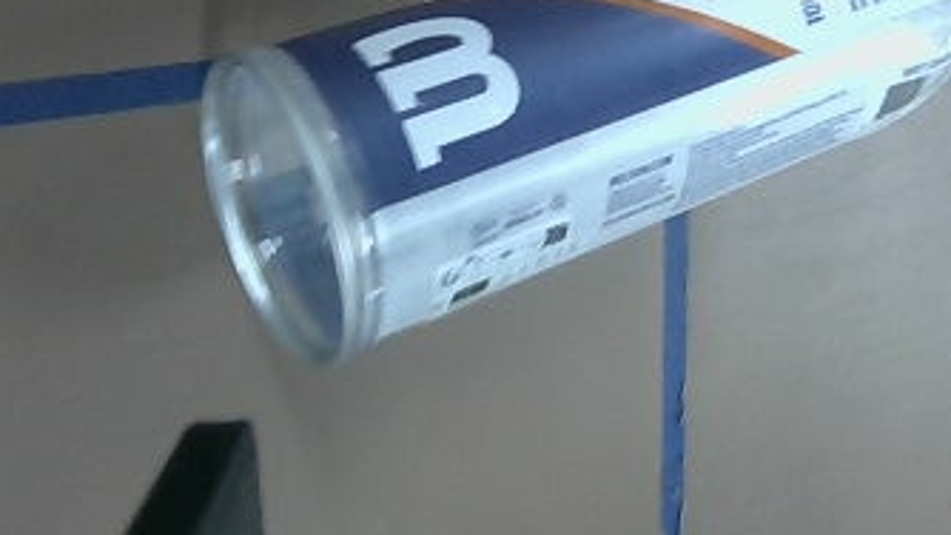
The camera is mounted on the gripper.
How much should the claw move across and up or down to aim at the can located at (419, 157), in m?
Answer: That's 0.04 m left and 0.01 m up.
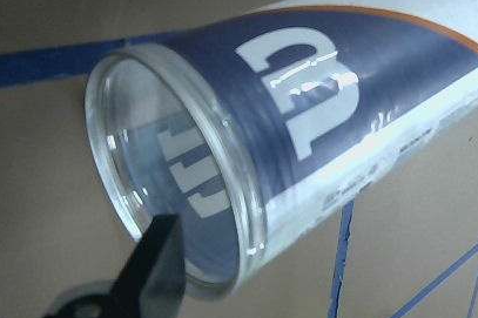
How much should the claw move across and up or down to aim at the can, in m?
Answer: That's 0.03 m left and 0.03 m up.
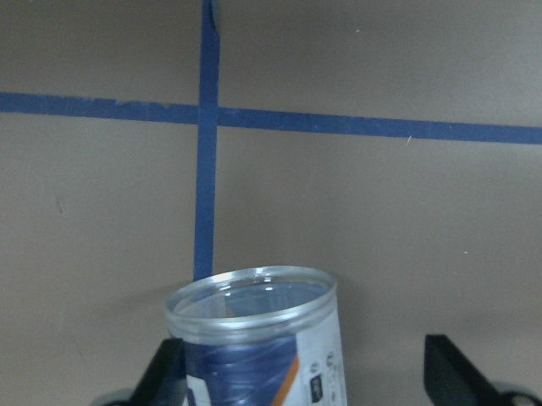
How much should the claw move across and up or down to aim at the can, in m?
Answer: That's 0.02 m left and 0.01 m up.
